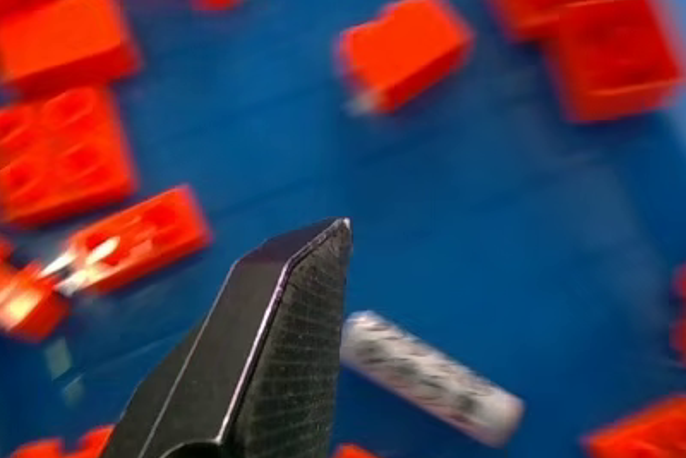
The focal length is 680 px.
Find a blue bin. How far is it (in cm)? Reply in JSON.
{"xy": [523, 237], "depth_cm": 18.8}
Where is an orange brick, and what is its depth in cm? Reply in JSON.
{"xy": [649, 450], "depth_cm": 16.3}
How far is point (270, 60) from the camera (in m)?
0.200
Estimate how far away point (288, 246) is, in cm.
8.5
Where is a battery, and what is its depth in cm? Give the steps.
Location: (378, 349)
Edges: (413, 404), (442, 354)
Apparent span = sqrt((442 - 413)^2 + (404 - 354)^2) = 58 px
Real span: about 1.4 cm
Depth = focal length * real span / apparent span = 680 * 1.4 / 58 = 16.4 cm
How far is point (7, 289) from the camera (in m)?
0.158
